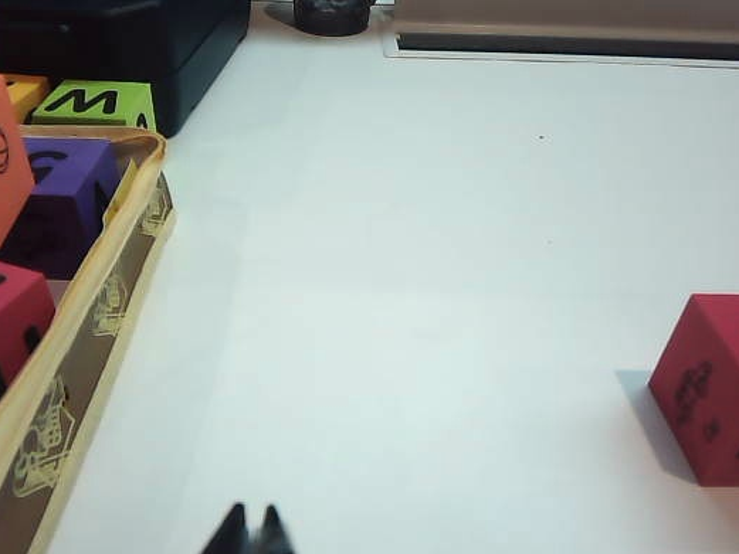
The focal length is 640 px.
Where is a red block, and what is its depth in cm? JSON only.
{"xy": [705, 376], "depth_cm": 23.4}
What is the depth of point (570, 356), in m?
0.287
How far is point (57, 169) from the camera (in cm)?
31.4
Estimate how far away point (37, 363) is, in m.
0.215
